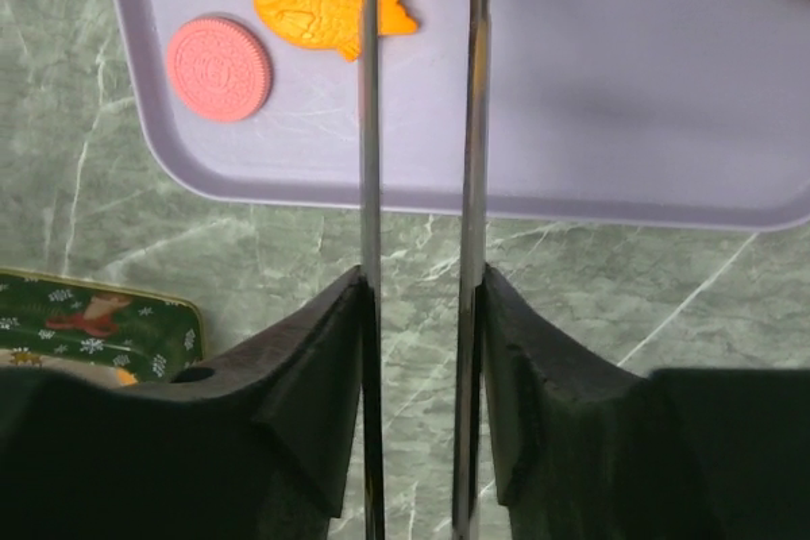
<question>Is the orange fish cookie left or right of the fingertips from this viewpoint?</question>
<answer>left</answer>
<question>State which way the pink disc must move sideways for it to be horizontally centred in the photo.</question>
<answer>right</answer>
